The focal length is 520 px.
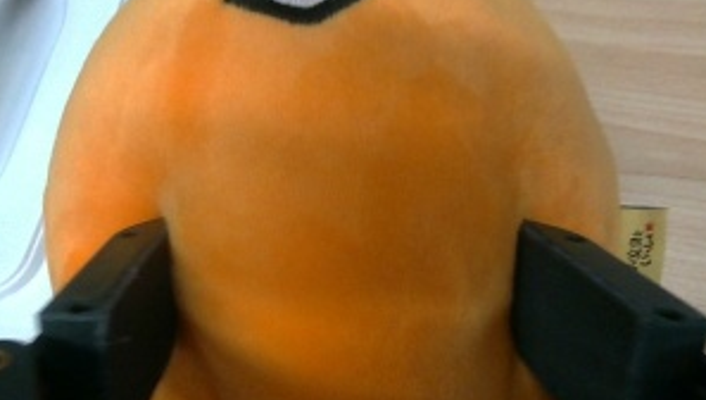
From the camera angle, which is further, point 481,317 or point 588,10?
point 588,10

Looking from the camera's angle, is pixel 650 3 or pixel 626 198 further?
pixel 650 3

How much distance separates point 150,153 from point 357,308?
1.73 inches

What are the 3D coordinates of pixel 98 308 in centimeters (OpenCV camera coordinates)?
(-3.2, 1.4, 6.2)

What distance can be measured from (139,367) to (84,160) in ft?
0.133

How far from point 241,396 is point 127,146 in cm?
4.7

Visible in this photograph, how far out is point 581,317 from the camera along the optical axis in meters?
0.078

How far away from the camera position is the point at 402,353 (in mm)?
84

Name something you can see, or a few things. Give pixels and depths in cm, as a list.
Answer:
- plush toy [348,186]: 8.4 cm

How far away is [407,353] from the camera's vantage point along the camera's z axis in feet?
0.277

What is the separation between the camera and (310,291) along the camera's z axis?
0.084m

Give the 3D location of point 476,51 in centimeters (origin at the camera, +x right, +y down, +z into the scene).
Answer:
(2.1, -2.5, 9.3)

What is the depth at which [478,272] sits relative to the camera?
3.56 inches

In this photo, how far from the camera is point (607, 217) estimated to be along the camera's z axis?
4.07 inches

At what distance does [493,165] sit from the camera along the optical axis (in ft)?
0.302

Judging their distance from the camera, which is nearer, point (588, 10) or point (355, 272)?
point (355, 272)

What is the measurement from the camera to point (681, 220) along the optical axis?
16.9cm

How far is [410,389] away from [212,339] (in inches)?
1.33
